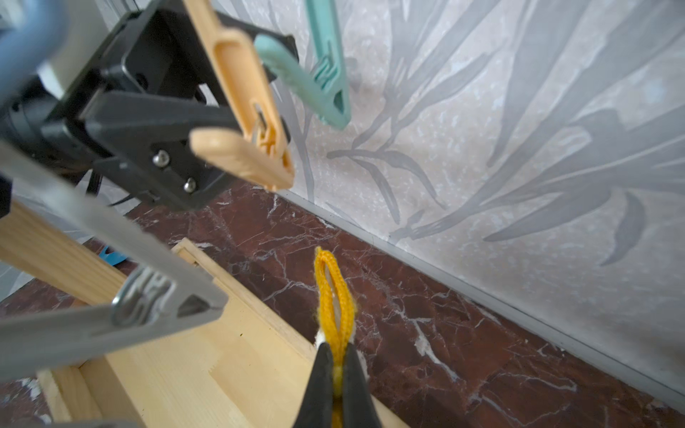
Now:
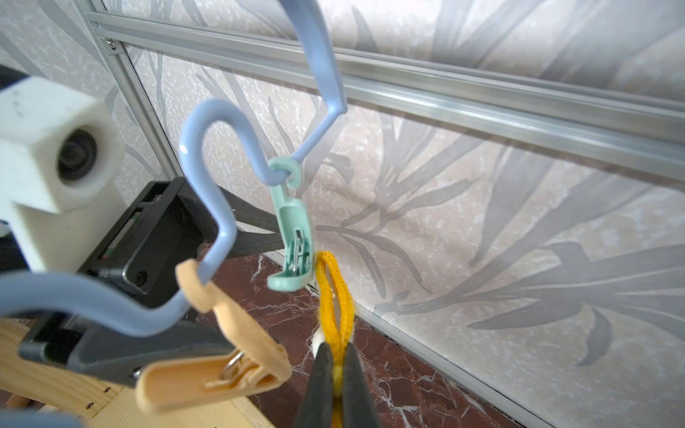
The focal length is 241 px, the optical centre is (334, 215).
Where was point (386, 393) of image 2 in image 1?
[400, 307]
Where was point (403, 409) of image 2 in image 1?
[416, 320]
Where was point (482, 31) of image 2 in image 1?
out of view
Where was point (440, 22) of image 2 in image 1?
out of view
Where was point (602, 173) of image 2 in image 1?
[649, 1]
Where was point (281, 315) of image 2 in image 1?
[297, 244]
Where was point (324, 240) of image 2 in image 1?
[336, 169]
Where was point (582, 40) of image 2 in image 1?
out of view
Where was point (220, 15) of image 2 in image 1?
out of view
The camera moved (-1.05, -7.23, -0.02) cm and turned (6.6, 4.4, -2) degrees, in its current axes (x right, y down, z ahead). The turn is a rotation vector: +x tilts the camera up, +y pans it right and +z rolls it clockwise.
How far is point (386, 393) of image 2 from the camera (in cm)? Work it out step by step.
Match in image 1: (400, 307)
Lens distortion: small, but non-square pixels can throw off triangulation
Estimated depth ~ 37.3 cm
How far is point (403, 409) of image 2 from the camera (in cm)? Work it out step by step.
Match in image 1: (416, 320)
Lens distortion: small, but non-square pixels can throw off triangulation
Estimated depth ~ 35.9 cm
